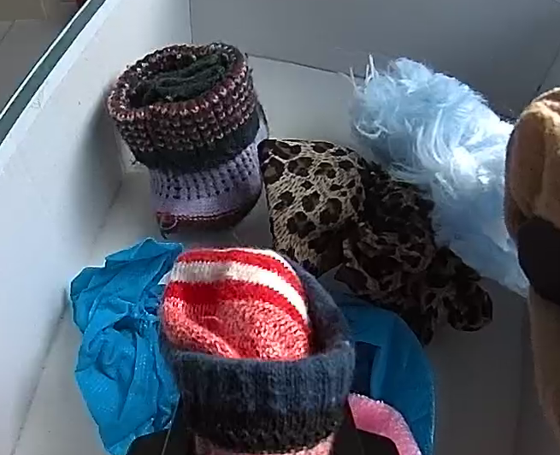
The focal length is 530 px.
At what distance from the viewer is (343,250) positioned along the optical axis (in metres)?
0.188

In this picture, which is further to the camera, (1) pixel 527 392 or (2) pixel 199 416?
(1) pixel 527 392

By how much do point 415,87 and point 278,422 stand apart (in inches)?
6.30

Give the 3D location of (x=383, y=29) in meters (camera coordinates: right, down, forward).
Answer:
(0.054, -0.104, 0.258)

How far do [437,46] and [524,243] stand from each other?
19.1 centimetres

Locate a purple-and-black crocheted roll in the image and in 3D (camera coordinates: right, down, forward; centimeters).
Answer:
[193,140], at (-3.1, -3.2, 18.8)

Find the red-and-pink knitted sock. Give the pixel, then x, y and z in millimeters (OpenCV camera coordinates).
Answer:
(253, 405), at (-4, 28, 79)

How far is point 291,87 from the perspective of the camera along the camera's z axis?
0.925ft

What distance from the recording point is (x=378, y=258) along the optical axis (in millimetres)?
183

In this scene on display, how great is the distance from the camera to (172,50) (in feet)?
0.657

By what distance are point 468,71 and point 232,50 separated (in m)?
0.142

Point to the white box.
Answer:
(1, 200)

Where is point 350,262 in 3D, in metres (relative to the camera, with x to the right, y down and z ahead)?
(0.025, 0.012, 0.182)

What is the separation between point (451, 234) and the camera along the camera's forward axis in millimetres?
164

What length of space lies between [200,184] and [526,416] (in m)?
0.164

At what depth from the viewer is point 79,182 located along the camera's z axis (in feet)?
0.633

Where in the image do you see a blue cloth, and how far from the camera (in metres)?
[120,337], 0.177 metres

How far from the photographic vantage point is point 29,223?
162 millimetres

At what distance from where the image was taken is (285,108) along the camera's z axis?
273 mm
